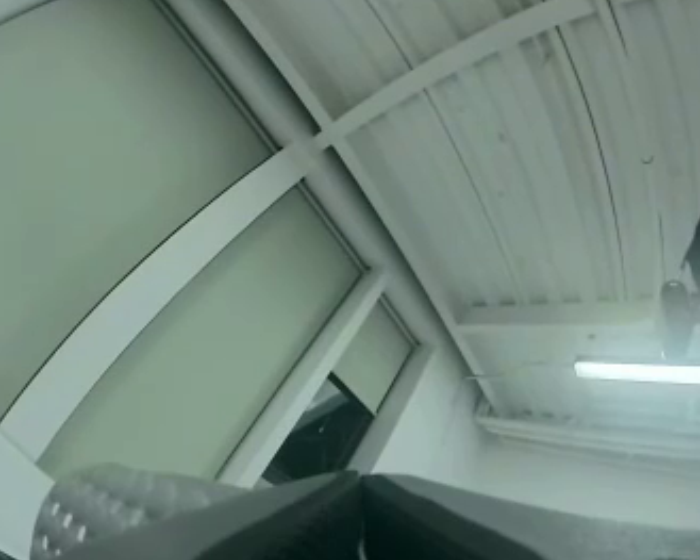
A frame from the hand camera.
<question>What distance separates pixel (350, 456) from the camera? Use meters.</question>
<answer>~2.00 meters</answer>
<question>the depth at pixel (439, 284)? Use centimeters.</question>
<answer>~225 centimeters</answer>
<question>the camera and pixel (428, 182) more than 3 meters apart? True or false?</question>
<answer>False</answer>
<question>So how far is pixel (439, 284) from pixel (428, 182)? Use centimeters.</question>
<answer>~74 centimeters</answer>
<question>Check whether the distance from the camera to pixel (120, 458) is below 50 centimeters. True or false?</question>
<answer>False</answer>
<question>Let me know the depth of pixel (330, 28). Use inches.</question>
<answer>~57 inches</answer>
